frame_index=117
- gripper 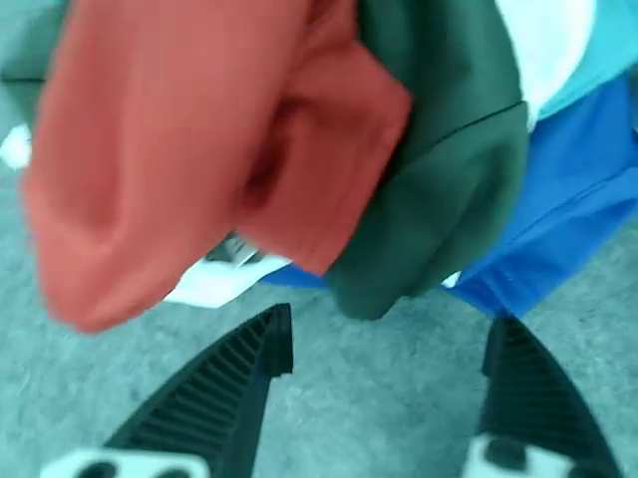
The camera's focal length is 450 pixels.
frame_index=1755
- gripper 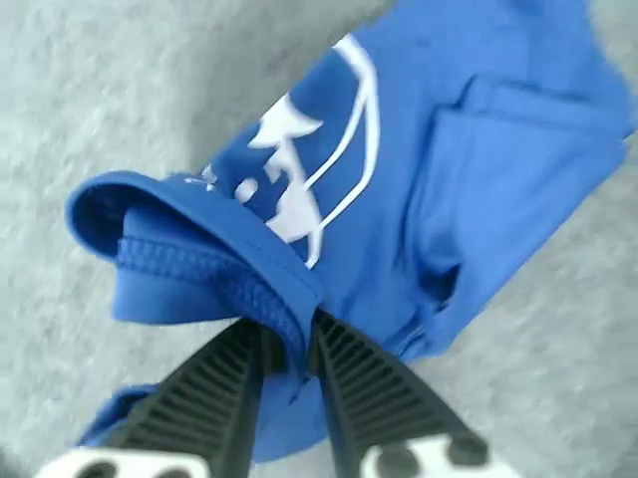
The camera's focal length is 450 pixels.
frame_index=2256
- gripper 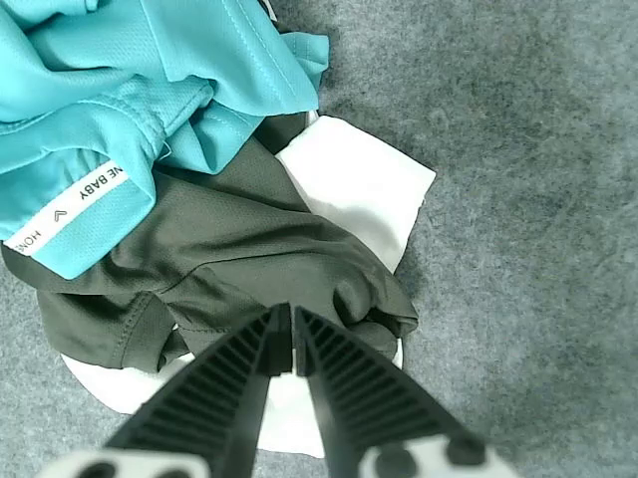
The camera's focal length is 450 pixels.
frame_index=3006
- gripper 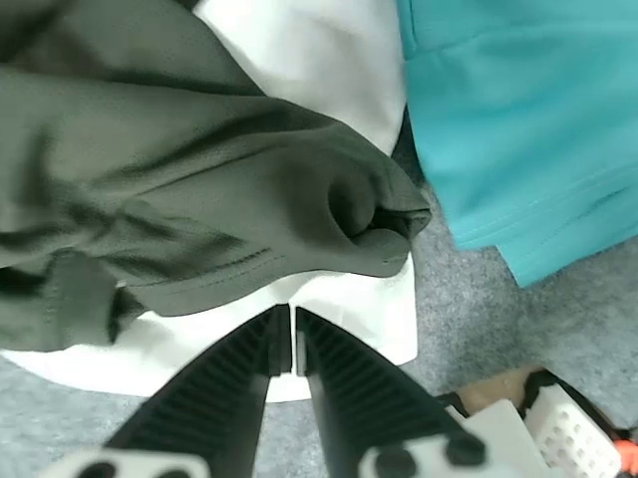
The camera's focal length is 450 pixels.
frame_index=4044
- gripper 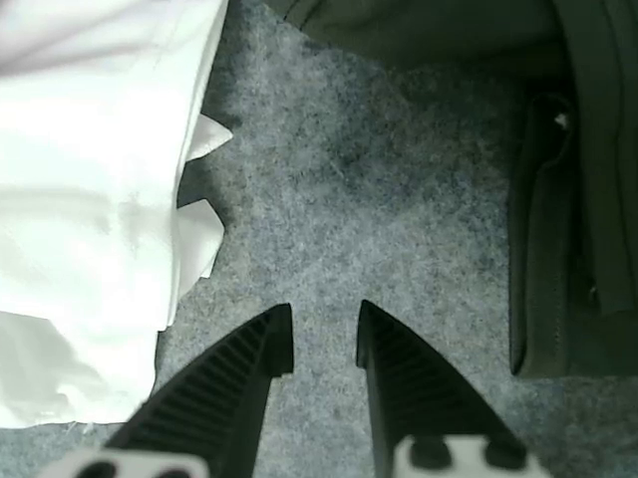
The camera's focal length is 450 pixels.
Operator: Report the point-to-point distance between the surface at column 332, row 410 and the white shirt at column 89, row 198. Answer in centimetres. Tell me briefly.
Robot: Somewhere around 12.7 cm.
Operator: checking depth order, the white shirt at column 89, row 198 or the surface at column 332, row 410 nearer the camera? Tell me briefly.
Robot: The white shirt at column 89, row 198 is closest.
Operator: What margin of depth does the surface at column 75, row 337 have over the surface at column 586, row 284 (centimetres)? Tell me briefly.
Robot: Depth difference is 3.0 cm.
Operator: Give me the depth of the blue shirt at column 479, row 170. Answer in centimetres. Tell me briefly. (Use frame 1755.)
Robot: I'd estimate 21.2 cm.
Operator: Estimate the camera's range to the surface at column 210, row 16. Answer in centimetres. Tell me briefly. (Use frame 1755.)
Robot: I'd say 23.4 cm.
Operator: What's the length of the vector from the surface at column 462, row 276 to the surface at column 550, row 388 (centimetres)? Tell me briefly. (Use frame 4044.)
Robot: They're about 6.0 cm apart.
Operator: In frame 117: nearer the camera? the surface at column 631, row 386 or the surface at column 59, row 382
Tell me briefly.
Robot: The surface at column 631, row 386.
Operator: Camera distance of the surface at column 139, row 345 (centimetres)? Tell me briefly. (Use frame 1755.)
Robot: About 24.7 cm from the camera.
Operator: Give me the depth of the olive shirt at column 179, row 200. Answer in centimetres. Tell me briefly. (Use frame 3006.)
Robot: It's about 15.4 cm away.
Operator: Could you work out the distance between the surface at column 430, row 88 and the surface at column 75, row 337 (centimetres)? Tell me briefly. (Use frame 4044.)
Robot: Around 17.8 cm, point to point.
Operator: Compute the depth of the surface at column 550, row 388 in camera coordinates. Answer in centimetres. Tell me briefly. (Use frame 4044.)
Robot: Depth: 18.2 cm.
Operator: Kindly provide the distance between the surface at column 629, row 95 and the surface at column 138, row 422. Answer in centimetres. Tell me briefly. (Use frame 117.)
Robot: Roughly 21.6 cm in a straight line.
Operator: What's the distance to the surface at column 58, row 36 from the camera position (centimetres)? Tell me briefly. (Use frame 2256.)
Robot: The surface at column 58, row 36 sits about 15.8 cm away.
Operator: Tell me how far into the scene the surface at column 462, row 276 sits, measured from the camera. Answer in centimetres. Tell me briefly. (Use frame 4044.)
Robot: Around 17.4 cm.
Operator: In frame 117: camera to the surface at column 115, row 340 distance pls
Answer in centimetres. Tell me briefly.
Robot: It's roughly 26.8 cm from the lens.
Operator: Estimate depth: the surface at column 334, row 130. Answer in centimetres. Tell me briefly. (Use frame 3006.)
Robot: About 15.3 cm.
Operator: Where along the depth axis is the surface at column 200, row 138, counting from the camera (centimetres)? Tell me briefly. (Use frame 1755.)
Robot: Looks like 23.9 cm.
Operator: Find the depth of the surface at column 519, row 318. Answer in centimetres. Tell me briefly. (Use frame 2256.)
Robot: I'd estimate 24.7 cm.
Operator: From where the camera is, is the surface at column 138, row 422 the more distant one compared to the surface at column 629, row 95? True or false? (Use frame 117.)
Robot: false
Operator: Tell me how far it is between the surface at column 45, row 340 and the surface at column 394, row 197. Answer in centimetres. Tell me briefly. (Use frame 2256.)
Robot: 22.8 cm
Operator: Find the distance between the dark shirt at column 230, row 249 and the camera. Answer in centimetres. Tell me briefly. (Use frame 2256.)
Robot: 21.2 cm or so.
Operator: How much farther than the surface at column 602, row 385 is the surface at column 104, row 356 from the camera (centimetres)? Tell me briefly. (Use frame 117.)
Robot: Something like 4.1 cm.
